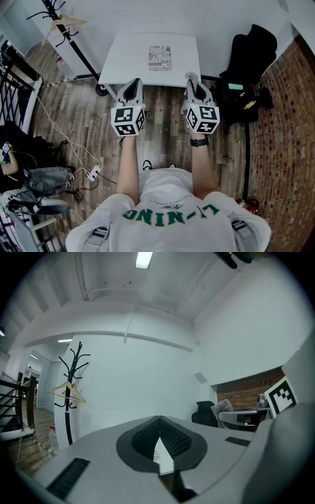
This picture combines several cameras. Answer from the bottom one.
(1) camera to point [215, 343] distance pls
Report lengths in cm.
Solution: 108.8
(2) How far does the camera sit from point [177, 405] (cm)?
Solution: 108.4
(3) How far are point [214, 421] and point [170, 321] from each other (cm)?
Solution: 214.5
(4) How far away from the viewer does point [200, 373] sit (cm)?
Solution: 119.9
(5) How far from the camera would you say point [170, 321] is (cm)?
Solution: 144.1
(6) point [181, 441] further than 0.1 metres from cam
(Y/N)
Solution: N.
